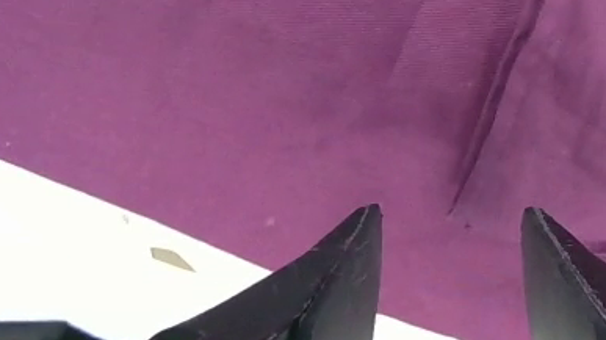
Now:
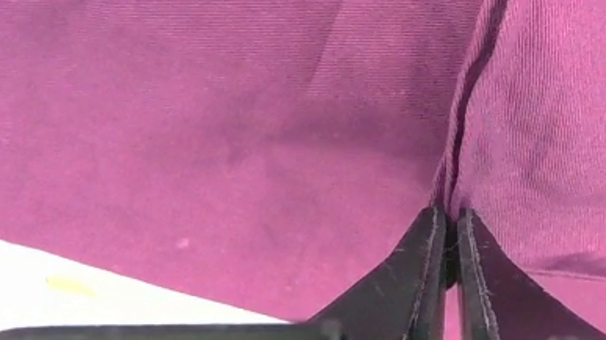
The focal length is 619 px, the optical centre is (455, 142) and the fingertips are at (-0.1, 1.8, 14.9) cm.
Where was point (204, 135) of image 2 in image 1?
[298, 120]
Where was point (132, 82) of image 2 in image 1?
[243, 69]
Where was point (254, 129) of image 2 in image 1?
[340, 115]
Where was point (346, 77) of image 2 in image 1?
[422, 68]
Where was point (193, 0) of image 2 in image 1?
out of view
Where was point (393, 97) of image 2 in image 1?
[461, 88]
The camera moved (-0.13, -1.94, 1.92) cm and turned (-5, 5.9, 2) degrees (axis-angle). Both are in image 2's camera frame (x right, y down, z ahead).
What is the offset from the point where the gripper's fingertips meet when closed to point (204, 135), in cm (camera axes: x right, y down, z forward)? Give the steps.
Same point in image 1: (298, 120)
Lens distortion: small
Without the rotation = (298, 120) rotated by (5, -5.9, -2) degrees = (225, 71)
Disparity in y = 71 − 135 = -64 px
Pixels from centre = 71 − 142 = -71 px
Depth = (focal length × move down − pixels from centre × move ahead) / disparity = (619 × (-1.94) − (-71) × 1.92) / (-64) = (-1200.86 − (-136.32)) / (-64) = -1064.54 / (-64) = 16.6 cm
Right of the camera = (x − centre x) × depth / focal length = (204 − 455) × 16.6 / 619 = -6.7 cm
Down from the camera = (y − centre y) × depth / focal length = (135 − 142) × 16.6 / 619 = -0.2 cm
Offset = (right, down, depth) − fingertips = (-6.7, -0.2, 16.6) − (-0.1, 1.8, 14.9) = (-6.6, -2.0, 1.7) cm
If I closed now, would that point be between the fingertips? no
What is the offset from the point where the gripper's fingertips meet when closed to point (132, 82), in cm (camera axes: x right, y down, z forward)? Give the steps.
Same point in image 1: (243, 69)
Lens distortion: small
Without the rotation = (243, 69) rotated by (5, -5.9, -2) degrees = (162, 18)
Disparity in y = 18 − 82 = -64 px
Pixels from centre = 18 − 142 = -124 px
Depth = (focal length × move down − pixels from centre × move ahead) / disparity = (619 × (-1.94) − (-124) × 1.92) / (-64) = (-1200.86 − (-238.08)) / (-64) = -962.78 / (-64) = 15.0 cm
Right of the camera = (x − centre x) × depth / focal length = (132 − 455) × 15.0 / 619 = -7.8 cm
Down from the camera = (y − centre y) × depth / focal length = (82 − 142) × 15.0 / 619 = -1.5 cm
Offset = (right, down, depth) − fingertips = (-7.8, -1.5, 15.0) − (-0.1, 1.8, 14.9) = (-7.7, -3.3, 0.1) cm
If I closed now, would that point be between the fingertips? no
